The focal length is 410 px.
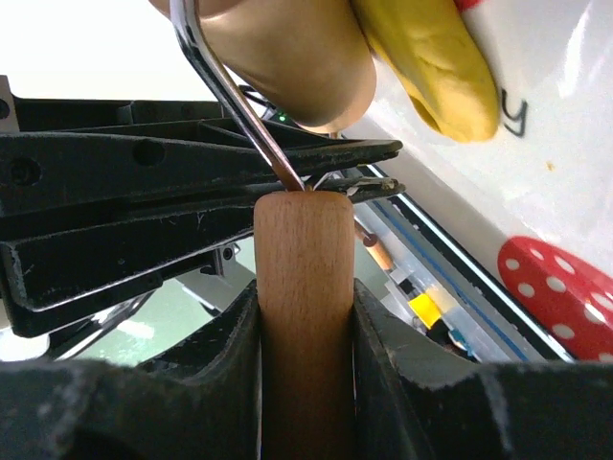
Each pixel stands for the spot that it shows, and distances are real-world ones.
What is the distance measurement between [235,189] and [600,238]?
109mm

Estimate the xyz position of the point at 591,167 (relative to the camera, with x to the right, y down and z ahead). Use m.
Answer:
(0.067, -0.015, 0.096)

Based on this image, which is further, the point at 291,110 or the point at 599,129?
the point at 291,110

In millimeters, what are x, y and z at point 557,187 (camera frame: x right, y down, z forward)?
(71, -12, 114)

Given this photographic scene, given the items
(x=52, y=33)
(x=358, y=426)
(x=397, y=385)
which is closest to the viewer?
(x=397, y=385)

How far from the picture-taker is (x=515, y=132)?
0.114m

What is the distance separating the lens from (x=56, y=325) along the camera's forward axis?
5.16 inches

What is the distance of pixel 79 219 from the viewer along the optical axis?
0.405 ft

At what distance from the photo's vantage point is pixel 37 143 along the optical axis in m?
0.112

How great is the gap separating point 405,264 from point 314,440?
61.2 cm

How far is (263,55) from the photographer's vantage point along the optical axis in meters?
0.105

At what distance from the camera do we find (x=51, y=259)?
0.386ft

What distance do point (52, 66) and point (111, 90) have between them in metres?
0.091

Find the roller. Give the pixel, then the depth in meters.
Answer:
(293, 48), 0.107 meters

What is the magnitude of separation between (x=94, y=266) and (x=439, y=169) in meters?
0.149

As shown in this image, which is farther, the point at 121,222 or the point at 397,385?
the point at 121,222

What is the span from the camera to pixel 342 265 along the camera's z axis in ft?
0.356

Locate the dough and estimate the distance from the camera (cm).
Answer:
[432,63], 10.2 cm

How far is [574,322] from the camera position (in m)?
0.158
